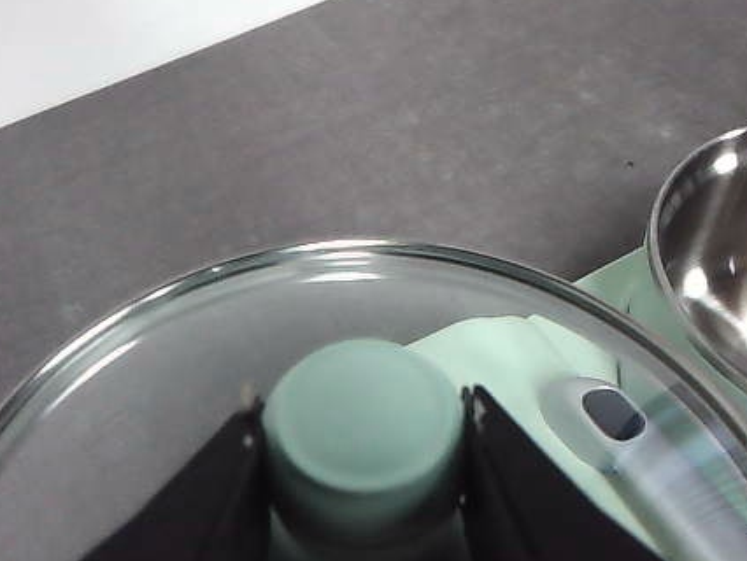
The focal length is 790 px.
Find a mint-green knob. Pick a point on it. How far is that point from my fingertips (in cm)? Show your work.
Where the fingertips would meet: pixel (364, 389), depth ≈ 13.3 cm
Mint-green knob: pixel (362, 421), depth ≈ 11.0 cm
Forward = object depth − fingertip depth = 11.0 − 13.3 = -2.3 cm
Right of the fingertips ≈ 0.0 cm
Down from the fingertips ≈ 0.0 cm
Total distance = √(forward² + right² + down²) = √((-2.3)² + 0.0² + 0.0²) = 2.3 cm
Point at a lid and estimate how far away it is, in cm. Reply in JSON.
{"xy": [100, 428], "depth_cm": 16.5}
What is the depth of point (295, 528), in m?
0.110
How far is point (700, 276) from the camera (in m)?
0.369
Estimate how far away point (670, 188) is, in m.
0.331
